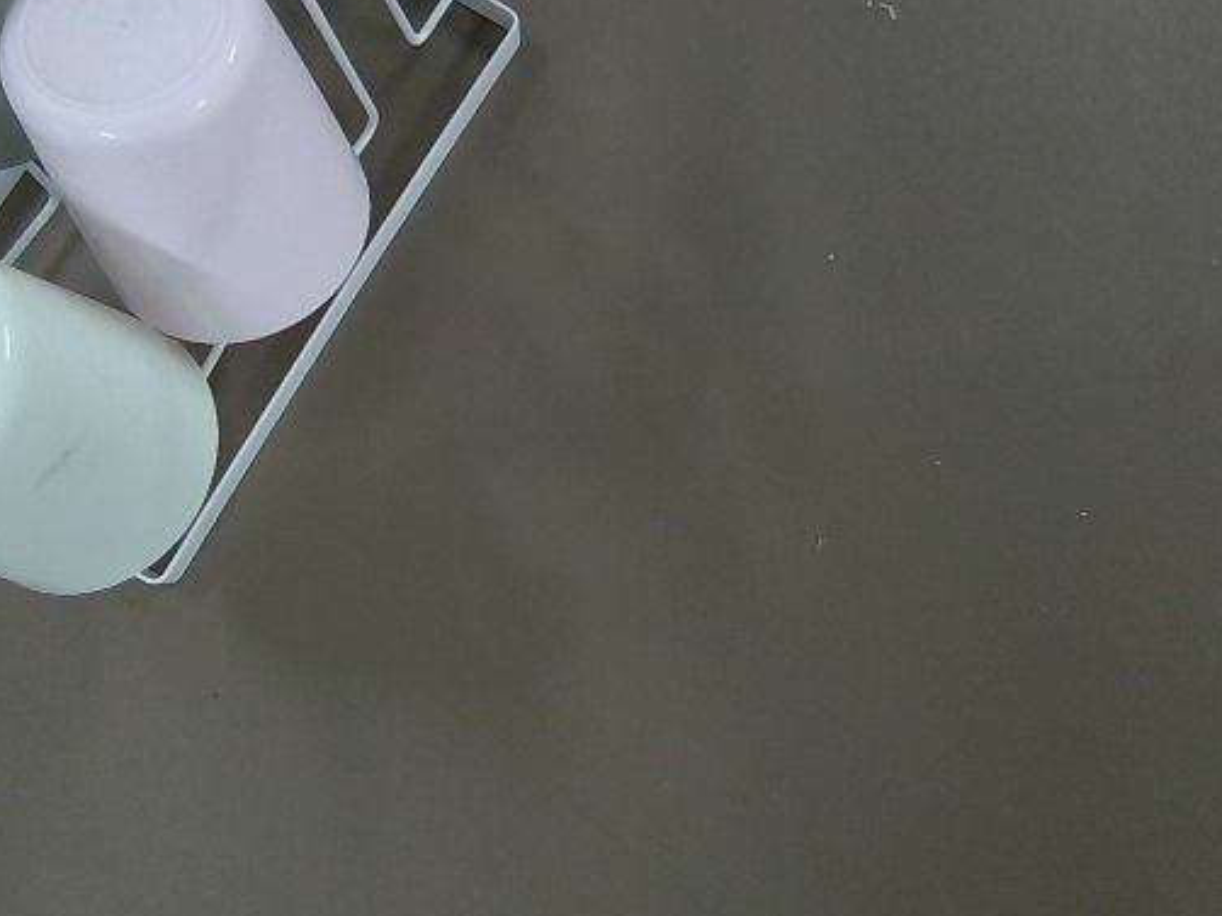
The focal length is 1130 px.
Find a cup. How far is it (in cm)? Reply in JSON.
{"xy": [178, 120], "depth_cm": 23.3}
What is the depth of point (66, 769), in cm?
36.9
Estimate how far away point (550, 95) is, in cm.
39.7
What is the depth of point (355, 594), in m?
0.373
